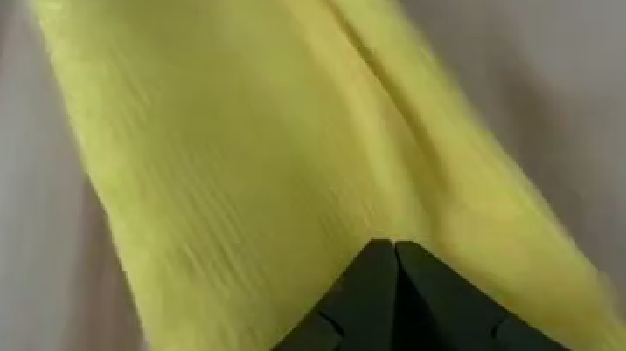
Operator: Give me the direct distance from the surface at (x=616, y=65) to the surface at (x=457, y=294). (in centimetres) Roughly is fine.
Robot: 9
Operator: How far is the surface at (x=2, y=145) from me, looking through this camera in centimetres? Roughly is fine.
Robot: 15
Operator: Can you tell how far the surface at (x=70, y=275) is from the camera in centimetres? Roughly is fine.
Robot: 13
